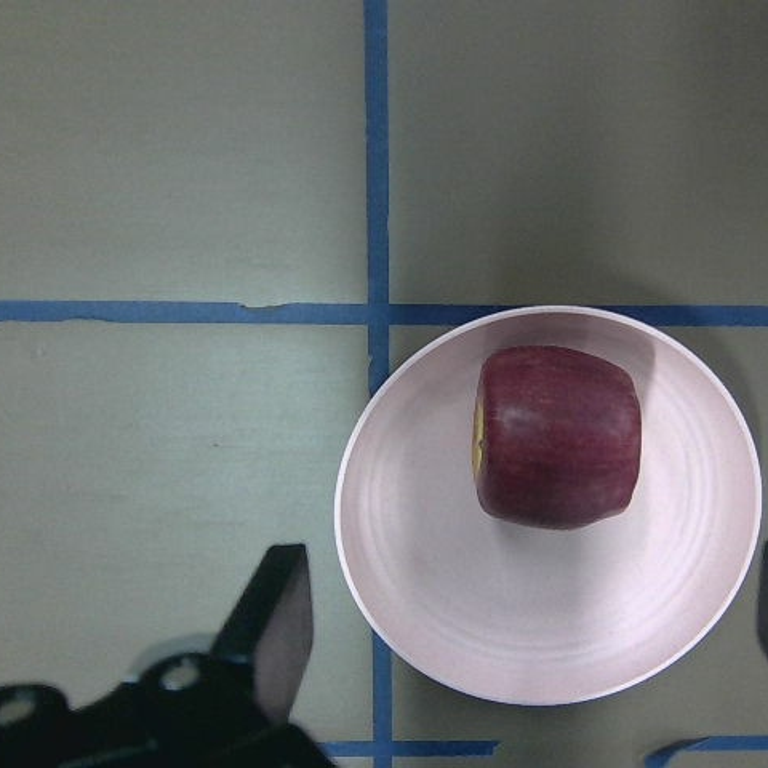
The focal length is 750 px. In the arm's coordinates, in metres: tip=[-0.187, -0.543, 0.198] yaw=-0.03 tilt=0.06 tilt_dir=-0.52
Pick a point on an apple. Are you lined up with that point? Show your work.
Apple: pixel (556, 416)
Going straight down, the gripper lands at: (498, 404)
Gap right in the image ~ 0.022 m
Gap up in the image ~ -0.004 m
Image right, in the arm's axes = (cos(yaw), sin(yaw)) = (cos(-0.03), sin(-0.03)) = (1.000, -0.030)
Image up, in the arm's axes = (-sin(yaw), cos(yaw)) = (0.030, 1.000)
Move = gap right * image right + gap up * image up = 0.022 * (1.000, -0.030) + (-0.004) * (0.030, 1.000) = (0.022, -0.005) m
Goal = tip + move = (-0.187, -0.543) + (0.022, -0.005) = (-0.165, -0.548) m
Distance to move = sqrt(0.022**2 + (-0.005)**2) = 0.023 m
Lined up (within 0.02 m)? 0.023 >= 0.02, so no
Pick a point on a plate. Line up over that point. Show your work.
Plate: pixel (517, 615)
Going straight down, the gripper lands at: (498, 404)
Gap right in the image ~ 0.013 m
Gap up in the image ~ -0.131 m
Image right, in the arm's axes = (cos(yaw), sin(yaw)) = (cos(-0.03), sin(-0.03)) = (1.000, -0.030)
Image up, in the arm's axes = (-sin(yaw), cos(yaw)) = (0.030, 1.000)
Move = gap right * image right + gap up * image up = 0.013 * (1.000, -0.030) + (-0.131) * (0.030, 1.000) = (0.009, -0.131) m
Goal = tip + move = (-0.187, -0.543) + (0.009, -0.131) = (-0.178, -0.674) m
Distance to move = sqrt(0.009**2 + (-0.131)**2) = 0.131 m
Already lined up (within 0.02 m)? 0.131 >= 0.02, so no
